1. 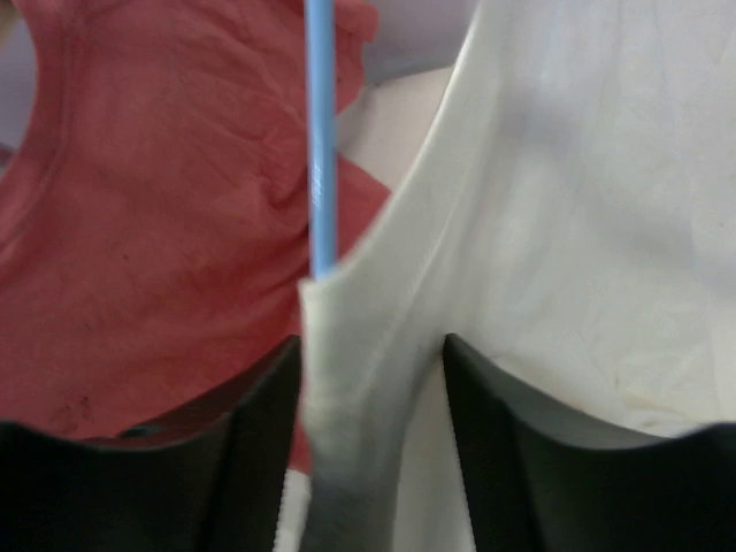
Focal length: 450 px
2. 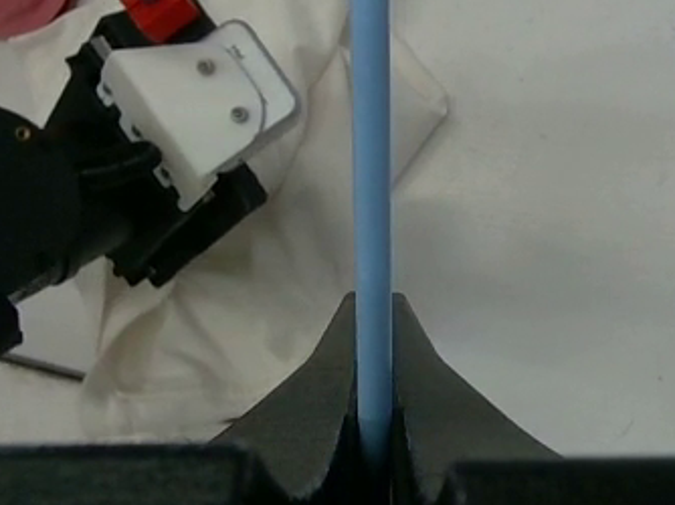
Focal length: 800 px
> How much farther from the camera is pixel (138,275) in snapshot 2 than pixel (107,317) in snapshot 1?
58 millimeters
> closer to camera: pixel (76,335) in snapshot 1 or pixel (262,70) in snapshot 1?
pixel (76,335) in snapshot 1
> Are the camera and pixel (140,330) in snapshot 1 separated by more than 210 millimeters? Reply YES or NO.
YES
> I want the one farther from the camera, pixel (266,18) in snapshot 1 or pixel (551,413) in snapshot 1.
pixel (266,18) in snapshot 1
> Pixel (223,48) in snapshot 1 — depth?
378 millimeters
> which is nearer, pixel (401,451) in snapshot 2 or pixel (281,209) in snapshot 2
pixel (401,451) in snapshot 2
